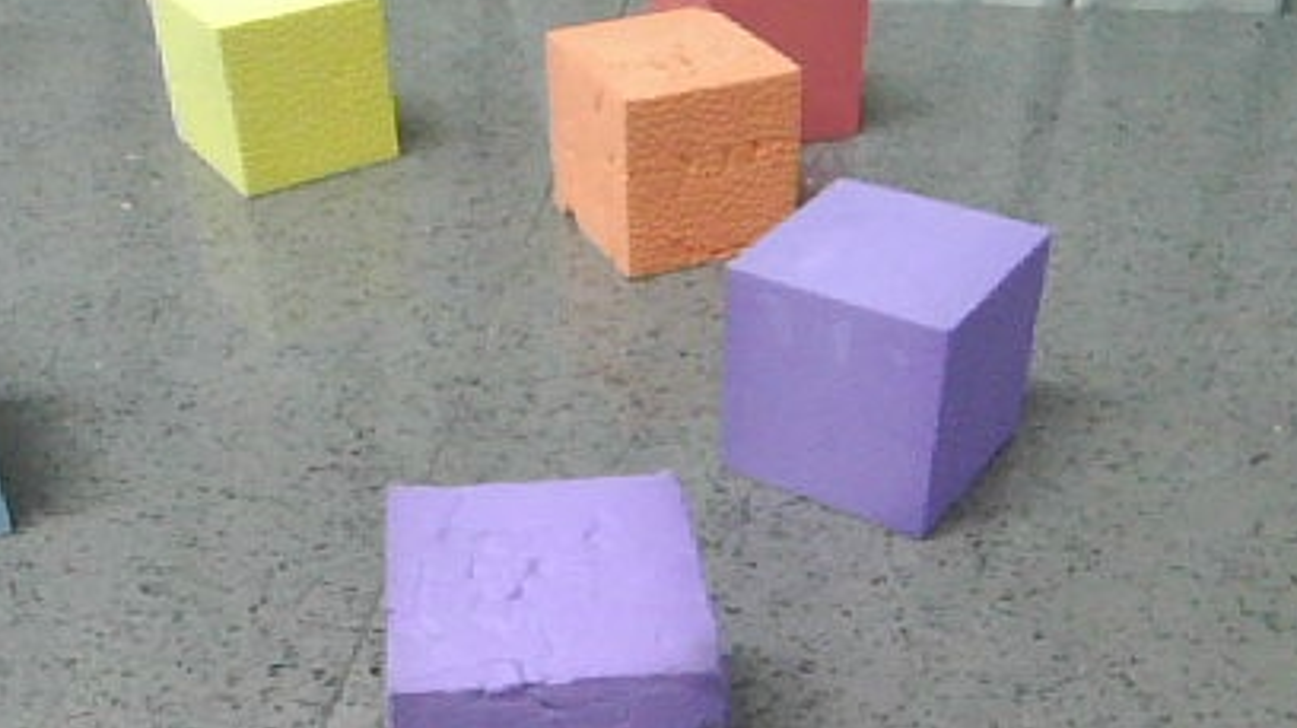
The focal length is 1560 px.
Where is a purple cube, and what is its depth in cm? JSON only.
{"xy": [888, 306], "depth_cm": 36.0}
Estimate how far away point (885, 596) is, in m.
0.373
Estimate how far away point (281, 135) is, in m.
0.542
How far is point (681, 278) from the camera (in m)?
0.498
